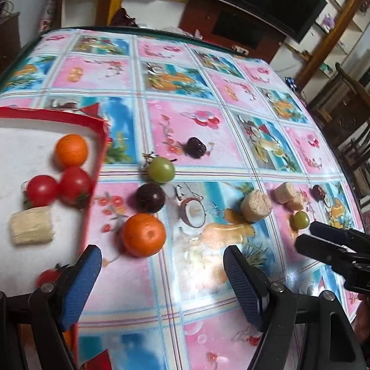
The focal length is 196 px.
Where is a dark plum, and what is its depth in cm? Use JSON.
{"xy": [151, 197], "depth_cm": 17.2}
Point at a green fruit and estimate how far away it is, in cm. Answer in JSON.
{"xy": [161, 169], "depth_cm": 18.8}
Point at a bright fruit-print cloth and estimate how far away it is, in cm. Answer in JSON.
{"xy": [196, 114], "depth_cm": 27.6}
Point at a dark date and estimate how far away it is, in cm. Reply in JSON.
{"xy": [195, 146], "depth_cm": 22.5}
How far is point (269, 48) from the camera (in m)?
1.30
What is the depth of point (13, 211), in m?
0.14
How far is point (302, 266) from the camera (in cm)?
20.2
